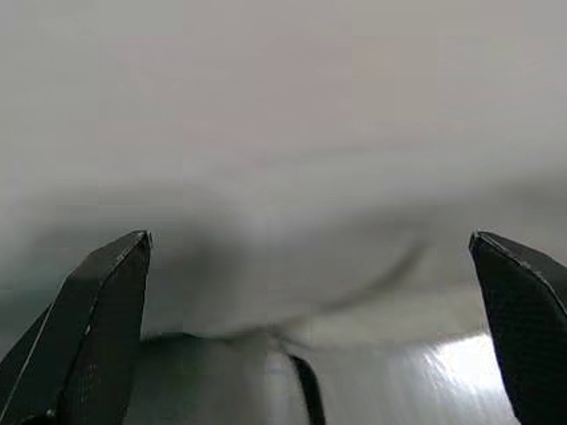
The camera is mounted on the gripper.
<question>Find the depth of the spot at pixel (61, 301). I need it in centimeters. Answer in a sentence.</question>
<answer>I'd say 8.1 cm.</answer>
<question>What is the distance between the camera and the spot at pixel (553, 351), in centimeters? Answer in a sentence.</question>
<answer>It's 8.5 cm away.</answer>
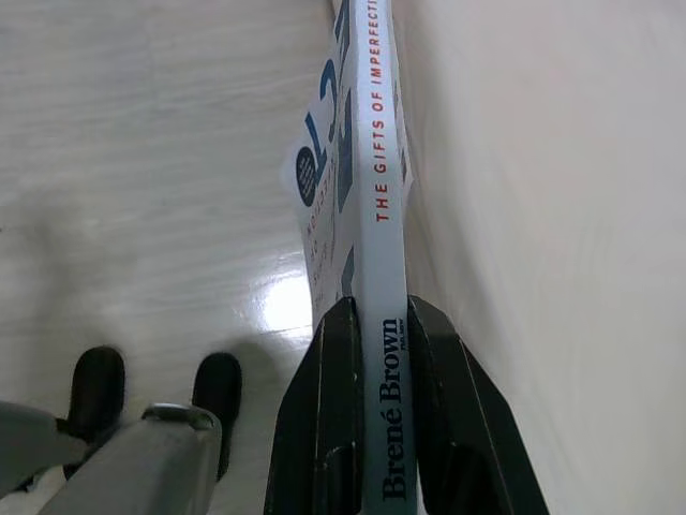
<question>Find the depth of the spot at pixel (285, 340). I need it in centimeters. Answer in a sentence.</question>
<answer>I'd say 66.5 cm.</answer>
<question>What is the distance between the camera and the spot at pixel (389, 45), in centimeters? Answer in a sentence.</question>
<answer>It's 13.6 cm away.</answer>
